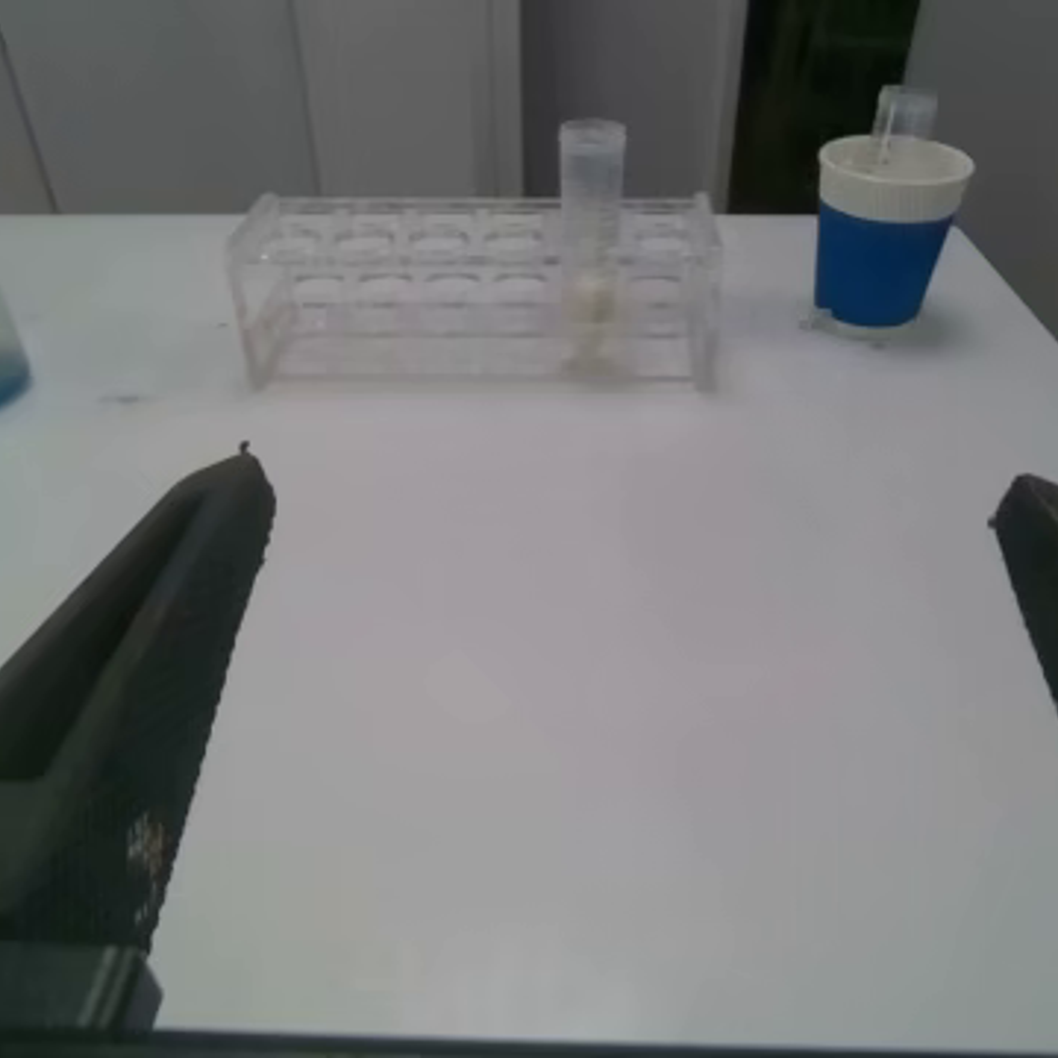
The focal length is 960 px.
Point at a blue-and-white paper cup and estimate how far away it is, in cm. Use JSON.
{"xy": [891, 204], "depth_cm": 47.7}
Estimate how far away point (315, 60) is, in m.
1.26
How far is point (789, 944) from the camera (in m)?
0.26
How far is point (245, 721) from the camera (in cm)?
31.8
